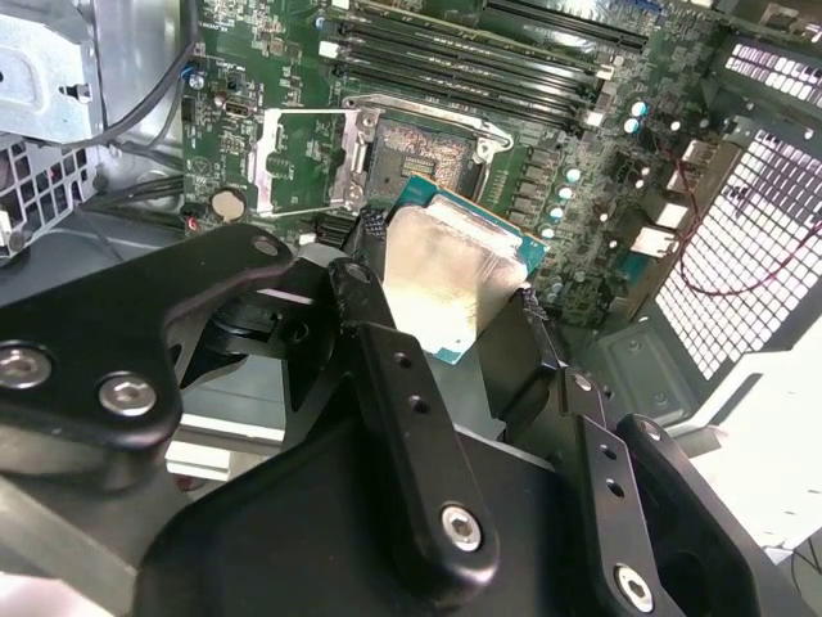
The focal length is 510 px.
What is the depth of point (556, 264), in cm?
35.1
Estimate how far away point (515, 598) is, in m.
0.064
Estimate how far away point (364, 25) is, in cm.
26.5
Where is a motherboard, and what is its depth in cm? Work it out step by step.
Pixel: (543, 109)
Endpoints: (186, 163), (669, 163)
Span in the image = 669 − 186 = 483 px
Real span ≈ 29.4 cm
Depth = focal length × real span / span in the image = 510 × 29.4 / 483 = 31.0 cm
